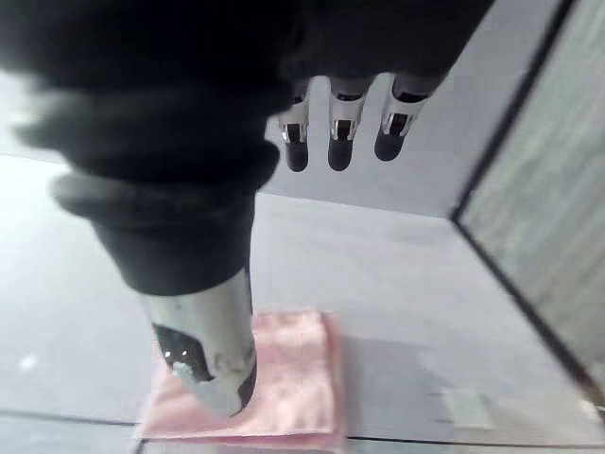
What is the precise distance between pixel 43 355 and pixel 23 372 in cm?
4.4

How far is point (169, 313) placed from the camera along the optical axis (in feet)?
0.233

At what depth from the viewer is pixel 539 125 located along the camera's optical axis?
35.36 inches

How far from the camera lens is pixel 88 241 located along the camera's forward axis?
0.938 m

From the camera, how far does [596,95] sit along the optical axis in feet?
2.359

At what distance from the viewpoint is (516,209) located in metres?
0.971

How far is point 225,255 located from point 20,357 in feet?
2.696

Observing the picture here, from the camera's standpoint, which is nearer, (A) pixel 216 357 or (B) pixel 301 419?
(A) pixel 216 357

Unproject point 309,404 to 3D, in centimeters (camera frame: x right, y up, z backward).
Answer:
(2.8, -31.7, -53.8)

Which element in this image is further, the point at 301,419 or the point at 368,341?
the point at 368,341

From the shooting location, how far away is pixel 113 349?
0.634 m

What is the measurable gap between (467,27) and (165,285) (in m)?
0.111

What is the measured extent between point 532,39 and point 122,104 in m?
1.436

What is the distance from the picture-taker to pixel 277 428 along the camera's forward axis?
0.513 meters

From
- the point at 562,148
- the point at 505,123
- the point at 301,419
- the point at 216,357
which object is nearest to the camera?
the point at 216,357

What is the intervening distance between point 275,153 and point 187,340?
80 mm

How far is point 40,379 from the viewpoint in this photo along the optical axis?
22.13 inches

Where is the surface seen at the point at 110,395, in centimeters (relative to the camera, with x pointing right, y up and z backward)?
(-35.6, -30.7, -54.5)

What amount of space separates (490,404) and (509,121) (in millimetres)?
966

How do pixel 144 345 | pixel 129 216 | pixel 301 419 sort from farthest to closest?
pixel 144 345
pixel 301 419
pixel 129 216

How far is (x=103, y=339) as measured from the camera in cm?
65.3

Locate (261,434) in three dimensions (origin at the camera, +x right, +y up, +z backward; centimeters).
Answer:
(-6.0, -35.4, -50.8)

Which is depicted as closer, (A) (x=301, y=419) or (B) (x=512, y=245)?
(A) (x=301, y=419)
